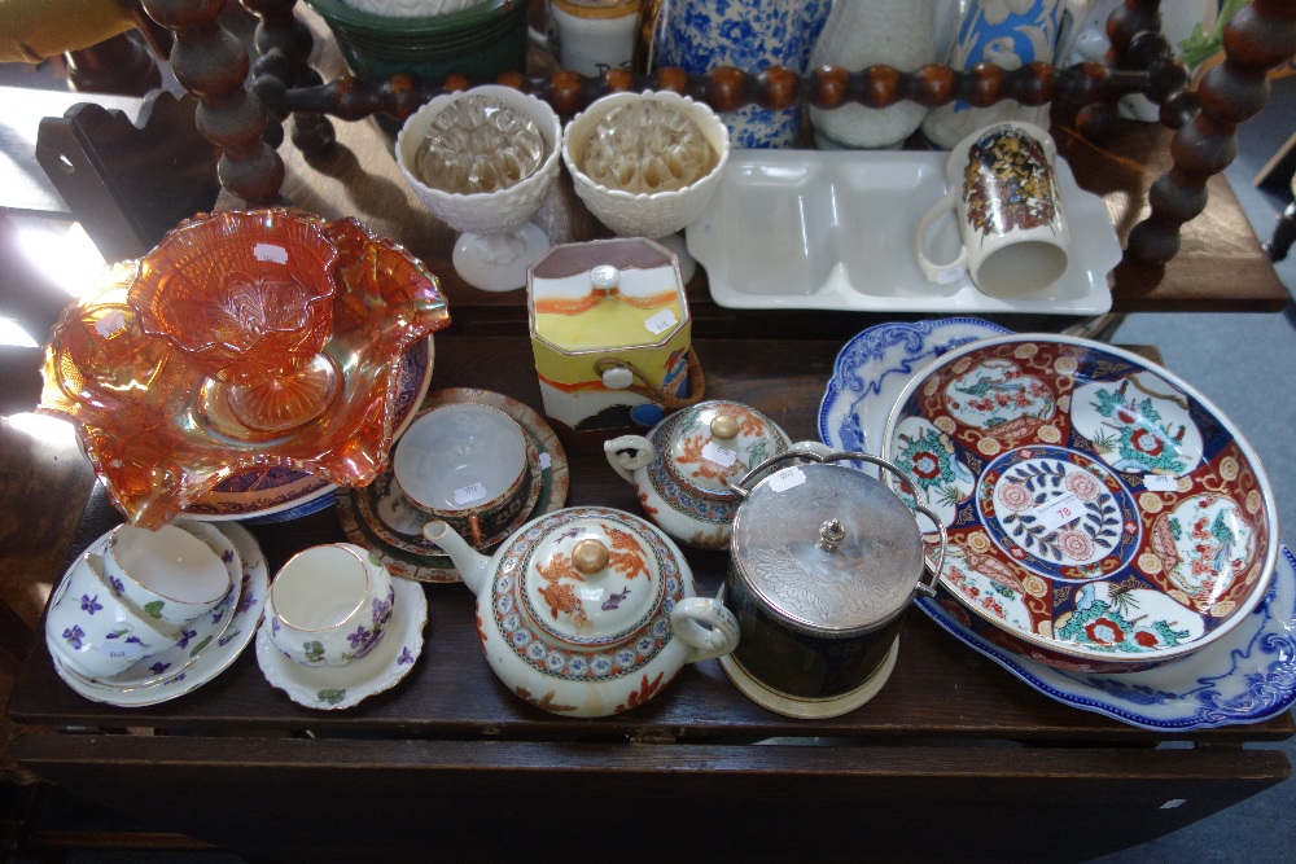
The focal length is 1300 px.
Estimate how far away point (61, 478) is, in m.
1.24
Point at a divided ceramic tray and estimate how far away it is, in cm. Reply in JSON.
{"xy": [868, 236], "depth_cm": 108.7}
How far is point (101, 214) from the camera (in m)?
1.06
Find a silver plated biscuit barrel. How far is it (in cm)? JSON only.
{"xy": [822, 582], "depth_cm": 75.7}
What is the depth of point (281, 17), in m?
1.14
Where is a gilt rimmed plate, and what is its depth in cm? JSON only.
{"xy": [1085, 501], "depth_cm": 93.9}
